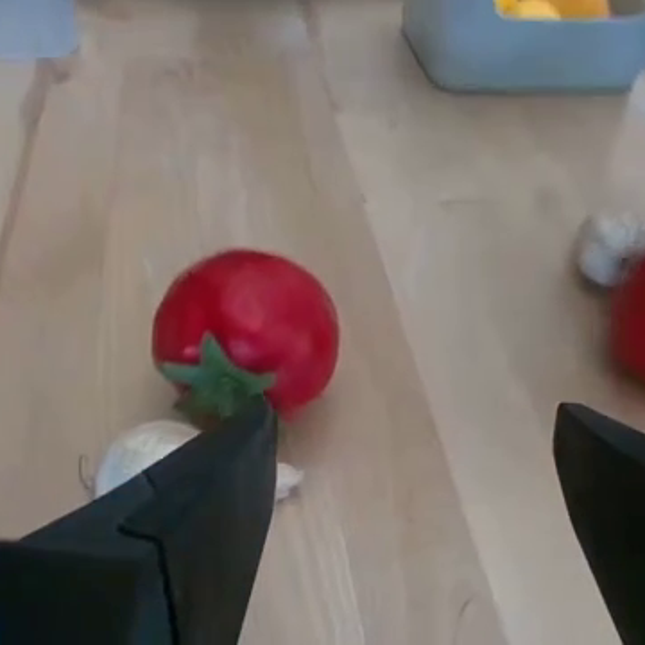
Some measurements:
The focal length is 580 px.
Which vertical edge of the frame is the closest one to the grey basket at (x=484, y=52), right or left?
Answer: Right
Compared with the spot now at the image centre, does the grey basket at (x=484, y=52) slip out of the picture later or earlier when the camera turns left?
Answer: Earlier
